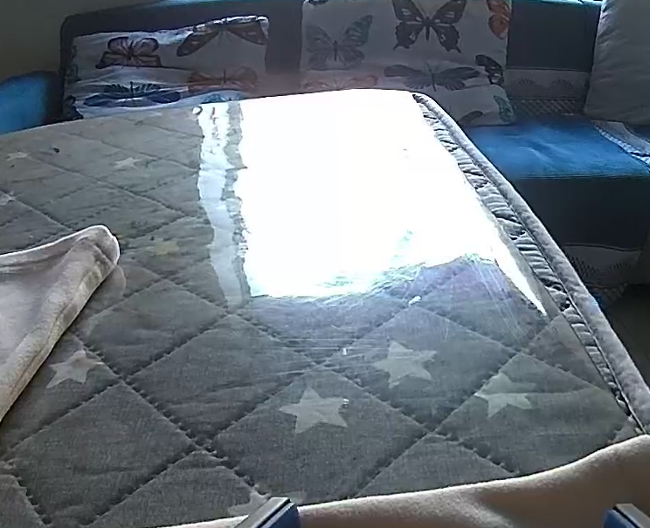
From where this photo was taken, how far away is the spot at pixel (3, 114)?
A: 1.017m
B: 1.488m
B: 1.488m

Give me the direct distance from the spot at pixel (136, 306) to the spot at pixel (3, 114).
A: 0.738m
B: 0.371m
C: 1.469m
C: 1.469m

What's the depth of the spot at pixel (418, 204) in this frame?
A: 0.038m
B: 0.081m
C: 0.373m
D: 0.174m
C: 0.373m

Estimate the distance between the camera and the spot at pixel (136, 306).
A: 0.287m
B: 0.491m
A: 0.287m

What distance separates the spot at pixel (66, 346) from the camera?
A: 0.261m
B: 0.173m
A: 0.261m

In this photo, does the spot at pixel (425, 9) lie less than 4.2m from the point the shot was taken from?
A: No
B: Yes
B: Yes

